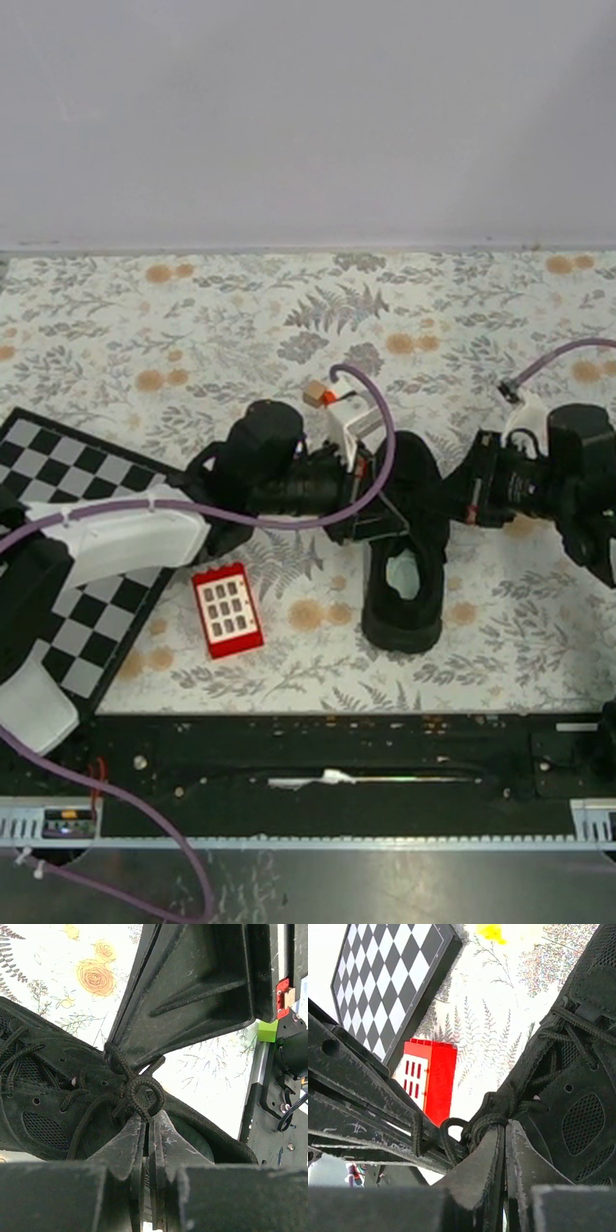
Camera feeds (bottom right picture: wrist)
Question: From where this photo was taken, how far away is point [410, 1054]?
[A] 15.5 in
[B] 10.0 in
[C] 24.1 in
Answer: [A] 15.5 in

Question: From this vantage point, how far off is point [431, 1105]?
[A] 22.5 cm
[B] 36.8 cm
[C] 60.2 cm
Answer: [B] 36.8 cm

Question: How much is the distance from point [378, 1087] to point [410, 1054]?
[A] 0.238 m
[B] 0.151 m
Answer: [A] 0.238 m

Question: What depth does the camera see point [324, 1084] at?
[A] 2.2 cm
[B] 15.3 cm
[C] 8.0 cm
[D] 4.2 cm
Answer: [B] 15.3 cm

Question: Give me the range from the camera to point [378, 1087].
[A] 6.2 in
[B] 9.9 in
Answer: [A] 6.2 in

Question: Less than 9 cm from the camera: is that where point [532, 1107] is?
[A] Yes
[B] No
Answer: [B] No

